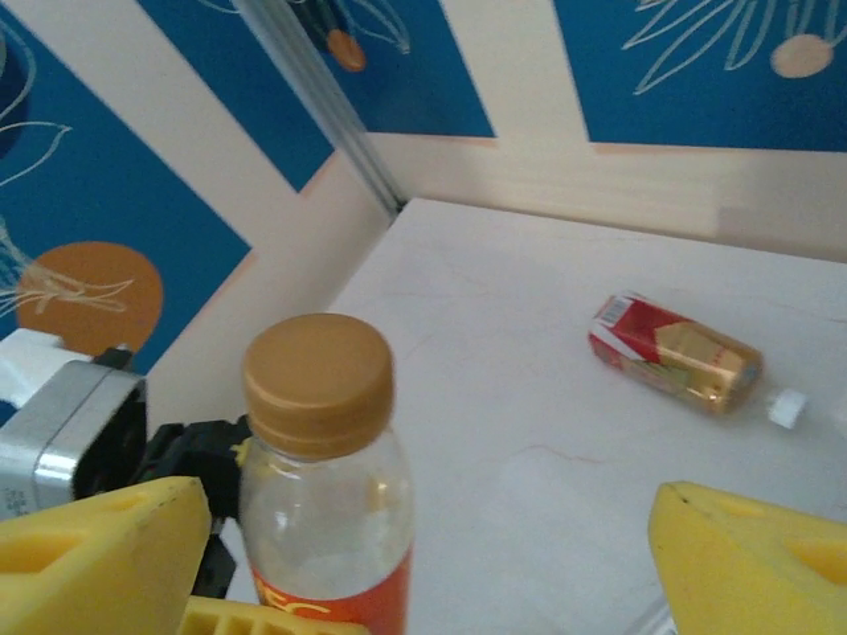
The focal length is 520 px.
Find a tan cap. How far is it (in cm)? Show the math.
Location: (319, 377)
Edges: (244, 386), (393, 386)
Span in the image = 393 − 244 = 149 px
True span ≈ 3.8 cm
Distance from the camera = focal length × true span ÷ span in the image = 520 × 3.8 ÷ 149 = 13.3 cm
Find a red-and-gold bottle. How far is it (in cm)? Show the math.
Location: (675, 349)
Edges: (682, 399), (714, 331)
Span in the image = √((714 − 682)² + (399 − 331)²) = 75 px
True span ≈ 6.6 cm
Distance from the camera = focal length × true span ÷ span in the image = 520 × 6.6 ÷ 75 = 45.8 cm
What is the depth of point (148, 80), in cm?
60.4
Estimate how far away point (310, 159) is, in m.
0.785
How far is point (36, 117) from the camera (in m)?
0.539
